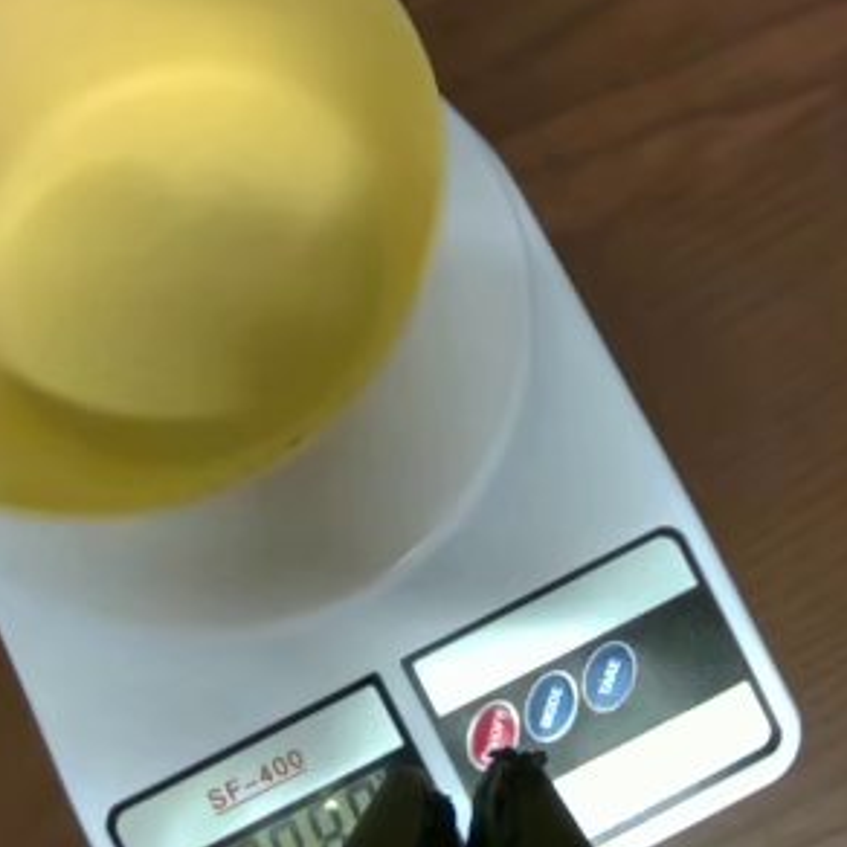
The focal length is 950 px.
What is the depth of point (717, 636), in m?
0.209
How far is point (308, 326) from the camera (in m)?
0.198
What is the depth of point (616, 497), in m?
0.211
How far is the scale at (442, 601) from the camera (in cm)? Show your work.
Real span ≈ 15.1 cm
Edge pixels: (48, 744), (649, 428)
Apparent span = √((649 − 48)² + (744 − 428)²) = 679 px
Distance = focal length × real span ÷ apparent span = 950 × 15.1 ÷ 679 = 21.1 cm
